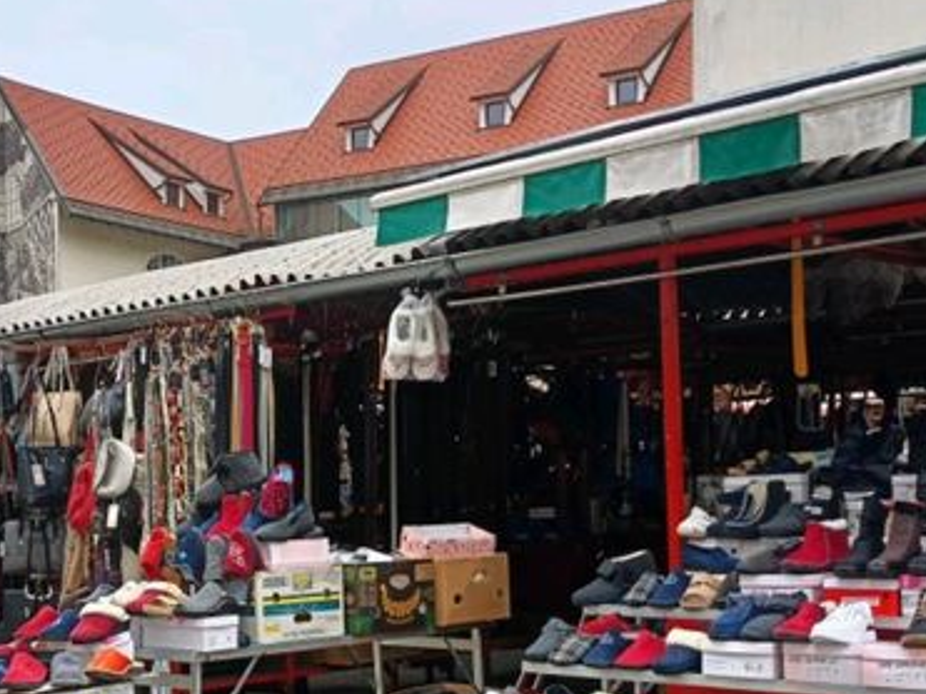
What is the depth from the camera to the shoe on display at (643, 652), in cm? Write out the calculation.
Edge pixels: (656, 633), (625, 670)
Actual span across the line of sight: about 18.2 cm
Span in pixels = sqrt((656 - 625)^2 + (670 - 633)^2) = 48 px
Focal length: about 1440 px
Depth = focal length * actual span / span in pixels = 1440 * 18.2 / 48 = 546.0 cm
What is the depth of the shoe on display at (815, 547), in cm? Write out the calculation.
Edge pixels: (788, 552), (847, 551)
Actual span across the line of sight: about 24.1 cm
Span in pixels = sqrt((847 - 788)^2 + (552 - 551)^2) = 59 px
Depth = focal length * actual span / span in pixels = 1440 * 24.1 / 59 = 588.2 cm
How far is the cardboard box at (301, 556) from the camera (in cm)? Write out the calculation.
Edge pixels: (259, 555), (333, 554)
Actual span across the line of sight: about 33.8 cm
Span in pixels = sqrt((333 - 259)^2 + (555 - 554)^2) = 74 px
Depth = focal length * actual span / span in pixels = 1440 * 33.8 / 74 = 657.7 cm
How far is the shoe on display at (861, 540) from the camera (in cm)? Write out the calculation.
Edge pixels: (880, 495), (854, 576)
Actual span across the line of sight: about 34.0 cm
Span in pixels = sqrt((880 - 854)^2 + (576 - 495)^2) = 85 px
Depth = focal length * actual span / span in pixels = 1440 * 34.0 / 85 = 576.0 cm
